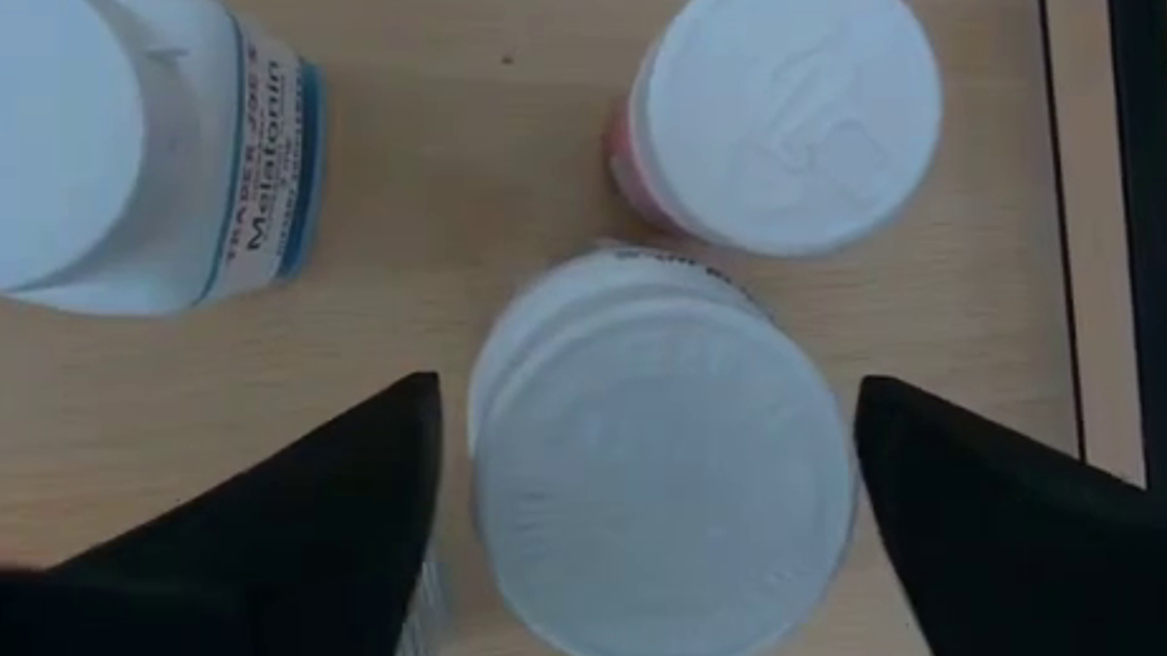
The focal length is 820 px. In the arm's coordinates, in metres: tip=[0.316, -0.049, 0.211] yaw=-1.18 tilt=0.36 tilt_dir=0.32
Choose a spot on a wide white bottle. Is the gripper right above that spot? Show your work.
Wide white bottle: pixel (659, 457)
Spot straight below the gripper: (665, 418)
Gap right in the image ≈ -0.003 m
Gap up in the image ≈ -0.001 m
Image right, in the arm's axes = (cos(yaw), sin(yaw)) = (cos(-1.18), sin(-1.18)) = (0.381, -0.925)
Image up, in the arm's axes = (-sin(yaw), cos(yaw)) = (0.925, 0.381)
Move = gap right · image right + gap up · image up = -0.003 · (0.381, -0.925) + (-0.001) · (0.925, 0.381) = (-0.002, 0.002) m
New position = tip + move = (0.316, -0.049) + (-0.002, 0.002) = (0.314, -0.047) m
Length of the move = √((-0.002)² + 0.002²) = 0.003 m
Lined up (within 0.02 m)? 0.003 < 0.02, so yes
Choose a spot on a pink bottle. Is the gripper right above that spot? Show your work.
Pink bottle: pixel (791, 102)
Spot straight below the gripper: (665, 418)
Gap right in the image ≈ 0.018 m
Gap up in the image ≈ 0.043 m
Image right, in the arm's axes = (cos(yaw), sin(yaw)) = (cos(-1.18), sin(-1.18)) = (0.381, -0.925)
Image up, in the arm's axes = (-sin(yaw), cos(yaw)) = (0.925, 0.381)
Move = gap right · image right + gap up · image up = 0.018 · (0.381, -0.925) + 0.043 · (0.925, 0.381) = (0.047, 0.000) m
New position = tip + move = (0.316, -0.049) + (0.047, 0.000) = (0.363, -0.049) m
Length of the move = √(0.047² + 0.000²) = 0.047 m
Lined up (within 0.02 m)? 0.047 ≥ 0.02, so no
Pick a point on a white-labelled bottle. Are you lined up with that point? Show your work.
White-labelled bottle: pixel (29, 132)
Spot straight below the gripper: (665, 418)
Gap right in the image ≈ -0.079 m
Gap up in the image ≈ 0.037 m
Image right, in the arm's axes = (cos(yaw), sin(yaw)) = (cos(-1.18), sin(-1.18)) = (0.381, -0.925)
Image up, in the arm's axes = (-sin(yaw), cos(yaw)) = (0.925, 0.381)
Move = gap right · image right + gap up · image up = -0.079 · (0.381, -0.925) + 0.037 · (0.925, 0.381) = (0.004, 0.087) m
New position = tip + move = (0.316, -0.049) + (0.004, 0.087) = (0.320, 0.038) m
Length of the move = √(0.004² + 0.087²) = 0.087 m
Lined up (within 0.02 m)? 0.087 ≥ 0.02, so no
